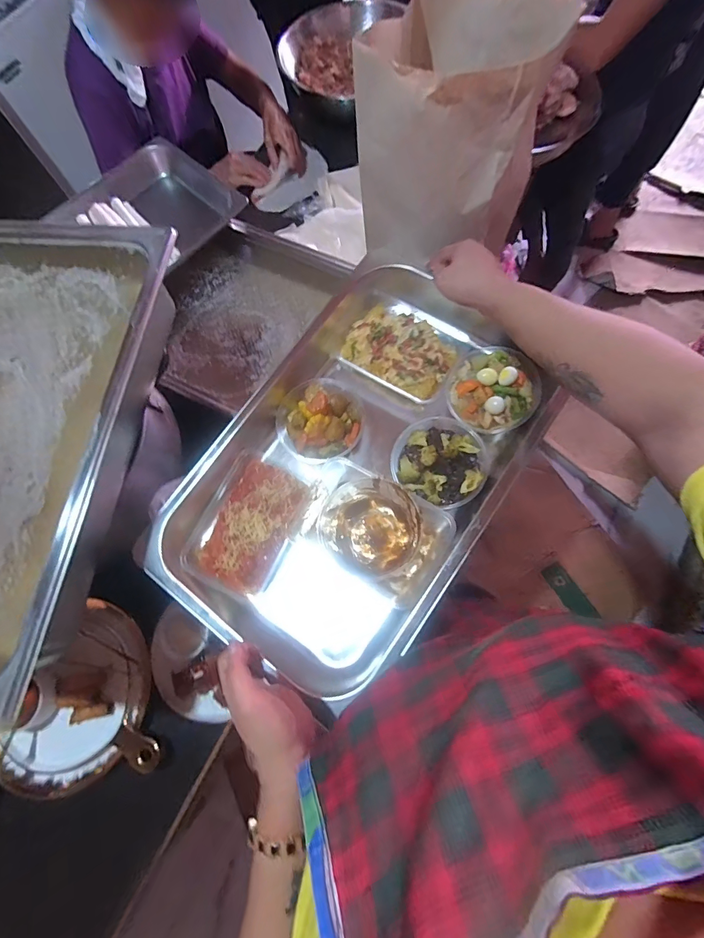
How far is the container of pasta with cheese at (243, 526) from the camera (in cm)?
50.7
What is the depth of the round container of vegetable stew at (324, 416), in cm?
55.0
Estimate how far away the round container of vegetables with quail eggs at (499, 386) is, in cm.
51.1
